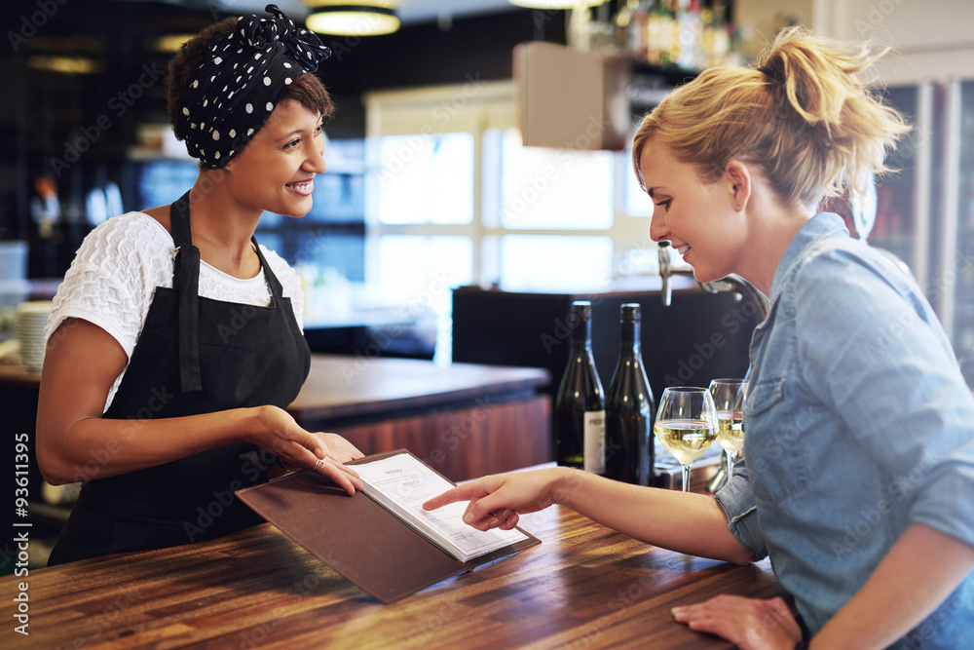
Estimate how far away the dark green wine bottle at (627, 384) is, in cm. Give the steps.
Edge pixels: (631, 303), (630, 483)
Real span: about 34.0 cm
Span in the image = sqrt((631 - 630)^2 + (483 - 303)^2) = 180 px
Focal length: about 900 px
Distance from the camera = focal length * real span / span in the image = 900 * 34.0 / 180 = 170.0 cm
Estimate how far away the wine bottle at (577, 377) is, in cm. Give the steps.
Edge pixels: (580, 301), (580, 468)
Real span: about 33.0 cm
Span in the image = 468 - 301 = 167 px
Distance from the camera = focal length * real span / span in the image = 900 * 33.0 / 167 = 177.8 cm
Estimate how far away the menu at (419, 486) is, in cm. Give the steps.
Edge pixels: (347, 465), (526, 538)
Real span: about 28.0 cm
Span in the image = sqrt((526 - 347)^2 + (538 - 465)^2) = 193 px
Distance from the camera = focal length * real span / span in the image = 900 * 28.0 / 193 = 130.6 cm
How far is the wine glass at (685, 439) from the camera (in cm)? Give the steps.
Edge pixels: (685, 387), (685, 492)
Real span: about 16.8 cm
Span in the image = 492 - 387 = 105 px
Distance from the camera = focal length * real span / span in the image = 900 * 16.8 / 105 = 144.0 cm
